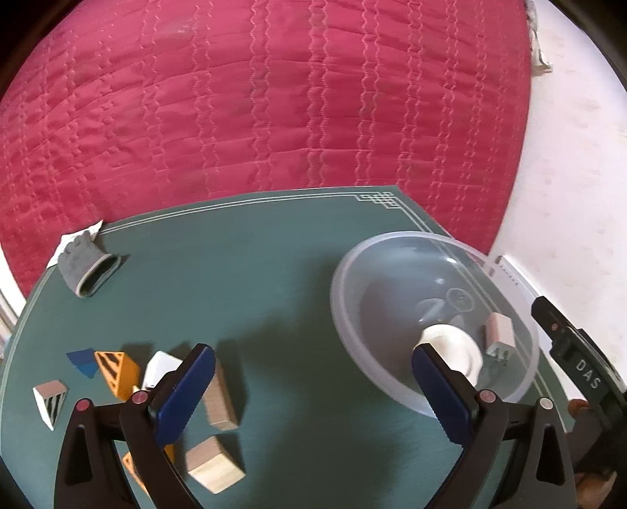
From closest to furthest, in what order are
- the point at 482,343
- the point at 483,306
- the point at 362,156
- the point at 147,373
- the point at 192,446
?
the point at 192,446 < the point at 147,373 < the point at 482,343 < the point at 483,306 < the point at 362,156

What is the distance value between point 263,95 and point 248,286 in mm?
323

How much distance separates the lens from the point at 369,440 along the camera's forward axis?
0.139 m

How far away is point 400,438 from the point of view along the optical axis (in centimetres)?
13.8

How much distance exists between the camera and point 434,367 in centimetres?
8.1

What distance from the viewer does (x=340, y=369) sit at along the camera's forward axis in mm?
183

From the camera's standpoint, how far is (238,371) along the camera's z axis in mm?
177

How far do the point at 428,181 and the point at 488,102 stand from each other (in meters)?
0.292

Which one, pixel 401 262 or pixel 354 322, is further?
pixel 401 262

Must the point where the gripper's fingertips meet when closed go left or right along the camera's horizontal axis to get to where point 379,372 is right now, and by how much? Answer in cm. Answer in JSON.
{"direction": "right", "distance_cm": 4.2}

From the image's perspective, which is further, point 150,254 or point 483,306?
point 150,254

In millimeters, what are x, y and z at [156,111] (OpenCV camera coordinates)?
(-273, -281, 276)

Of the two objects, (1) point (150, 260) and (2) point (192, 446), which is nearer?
(2) point (192, 446)

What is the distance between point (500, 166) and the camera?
489 millimetres

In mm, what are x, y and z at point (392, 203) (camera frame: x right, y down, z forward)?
(141, -130, 408)

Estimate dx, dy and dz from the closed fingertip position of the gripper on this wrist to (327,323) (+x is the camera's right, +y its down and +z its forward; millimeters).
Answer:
(12, 10, 86)

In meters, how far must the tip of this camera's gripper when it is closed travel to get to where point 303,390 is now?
0.066

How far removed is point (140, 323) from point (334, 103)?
17.46 inches

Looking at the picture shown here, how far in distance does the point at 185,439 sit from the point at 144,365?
0.269 ft

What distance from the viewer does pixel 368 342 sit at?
198 mm

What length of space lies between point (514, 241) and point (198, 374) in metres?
0.922

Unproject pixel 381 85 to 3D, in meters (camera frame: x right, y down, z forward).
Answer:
(0.123, -0.353, 0.334)

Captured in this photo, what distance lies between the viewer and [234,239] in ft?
1.019

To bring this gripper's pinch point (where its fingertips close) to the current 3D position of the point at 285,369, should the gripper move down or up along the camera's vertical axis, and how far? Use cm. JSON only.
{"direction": "down", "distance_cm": 4.0}

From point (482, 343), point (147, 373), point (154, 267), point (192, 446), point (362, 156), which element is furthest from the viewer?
point (362, 156)

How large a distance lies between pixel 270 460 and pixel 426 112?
1.938ft

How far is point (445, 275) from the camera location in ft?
0.864
